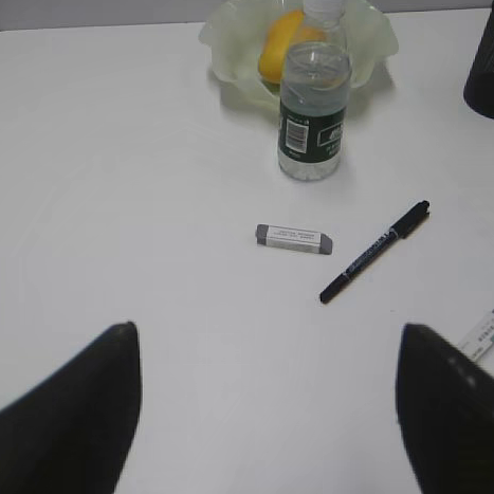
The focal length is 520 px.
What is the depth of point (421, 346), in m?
0.10
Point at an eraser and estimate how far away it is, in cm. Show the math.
Position in the image: (305, 240)
Edges: (256, 233), (331, 244)
Apparent span = √((331 − 256)² + (244 − 233)²) = 76 px
Real span ≈ 6.4 cm
Depth = focal length × real span ÷ apparent span = 520 × 6.4 ÷ 76 = 43.8 cm
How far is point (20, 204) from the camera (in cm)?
47.9
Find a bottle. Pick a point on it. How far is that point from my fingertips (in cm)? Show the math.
Where the fingertips would meet: pixel (267, 375), depth ≈ 12.0 cm
Bottle: pixel (316, 68), depth ≈ 40.8 cm
Ahead = object depth − fingertip depth = 40.8 − 12.0 = 28.8 cm
Right of the fingertips ≈ 4.5 cm
Down from the fingertips ≈ -15.5 cm
Total distance = √(ahead² + right² + down²) = √(28.8² + 4.5² + (-15.5)²) = 33.0 cm
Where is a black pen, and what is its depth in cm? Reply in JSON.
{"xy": [404, 226], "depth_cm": 44.4}
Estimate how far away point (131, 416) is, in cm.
11.3
